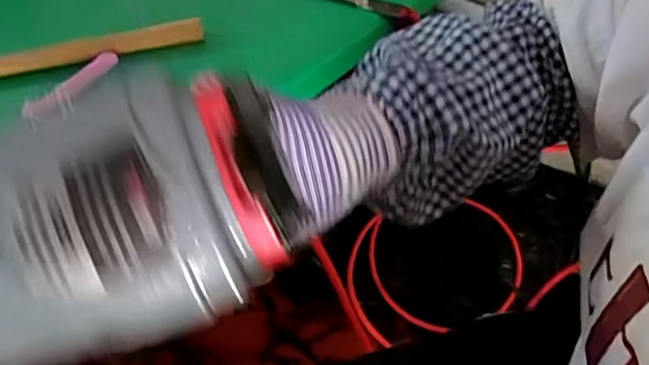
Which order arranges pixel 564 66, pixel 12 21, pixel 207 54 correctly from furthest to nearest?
pixel 12 21 > pixel 207 54 > pixel 564 66

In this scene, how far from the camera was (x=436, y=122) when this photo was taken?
0.963ft

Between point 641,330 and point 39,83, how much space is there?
0.522 m

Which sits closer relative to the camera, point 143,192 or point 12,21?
point 143,192

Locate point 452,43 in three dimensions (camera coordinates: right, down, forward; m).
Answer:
(0.074, -0.080, 0.333)

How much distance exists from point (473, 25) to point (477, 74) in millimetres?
31

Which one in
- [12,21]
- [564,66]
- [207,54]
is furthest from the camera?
[12,21]

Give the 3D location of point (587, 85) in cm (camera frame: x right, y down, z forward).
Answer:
(15.5, -5.7, 33.4)

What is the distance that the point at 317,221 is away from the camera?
25.6cm

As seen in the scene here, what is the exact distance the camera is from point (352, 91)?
0.963 feet

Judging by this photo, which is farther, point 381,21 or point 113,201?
point 381,21

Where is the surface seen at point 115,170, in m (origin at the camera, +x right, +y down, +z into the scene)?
(-0.048, -0.003, 0.144)

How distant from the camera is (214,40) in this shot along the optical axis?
62.0 centimetres

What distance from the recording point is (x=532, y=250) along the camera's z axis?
3.093 ft

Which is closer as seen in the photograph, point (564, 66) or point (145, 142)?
point (145, 142)

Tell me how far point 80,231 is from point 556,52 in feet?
0.972

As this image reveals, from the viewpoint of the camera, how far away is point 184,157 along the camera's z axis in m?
0.148

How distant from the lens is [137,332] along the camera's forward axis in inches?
5.84

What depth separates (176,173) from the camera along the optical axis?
5.75 inches

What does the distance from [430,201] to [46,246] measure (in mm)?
230

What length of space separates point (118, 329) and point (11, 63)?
1.604 ft

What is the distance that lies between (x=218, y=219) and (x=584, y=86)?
0.269 meters

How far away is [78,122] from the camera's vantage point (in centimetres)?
14.5
